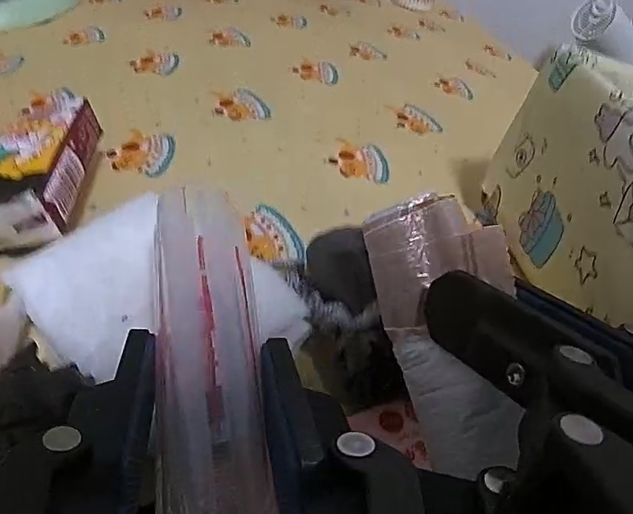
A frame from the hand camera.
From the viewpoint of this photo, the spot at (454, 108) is three hundred fifty-one millimetres away.
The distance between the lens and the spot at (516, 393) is ninety-four millimetres.
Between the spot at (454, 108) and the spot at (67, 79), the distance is two hundred seventy-seven millimetres.
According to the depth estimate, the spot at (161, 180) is two hundred twenty-seven millimetres from the camera.
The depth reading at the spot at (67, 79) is two hundred eighty-one millimetres.
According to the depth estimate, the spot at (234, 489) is eighty-nine millimetres from the camera.
